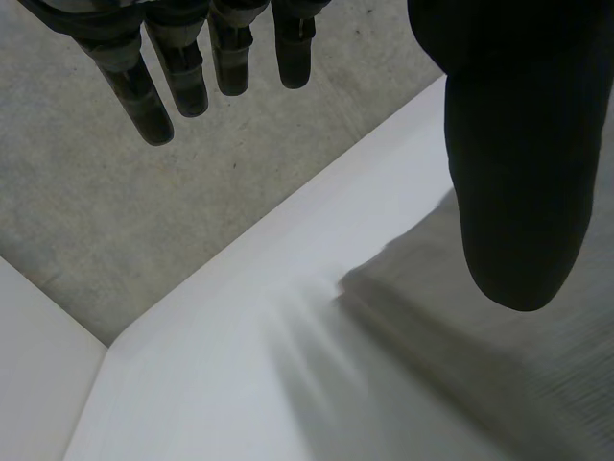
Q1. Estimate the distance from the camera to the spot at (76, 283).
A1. 0.605m

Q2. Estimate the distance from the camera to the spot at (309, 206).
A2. 0.556m

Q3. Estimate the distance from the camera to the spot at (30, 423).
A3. 0.401m

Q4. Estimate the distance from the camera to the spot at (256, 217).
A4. 0.665m

